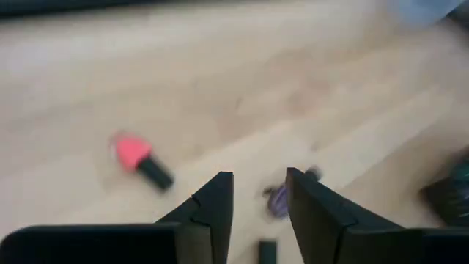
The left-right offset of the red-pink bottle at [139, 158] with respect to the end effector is 92 mm left.
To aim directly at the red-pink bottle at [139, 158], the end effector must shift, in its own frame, down.
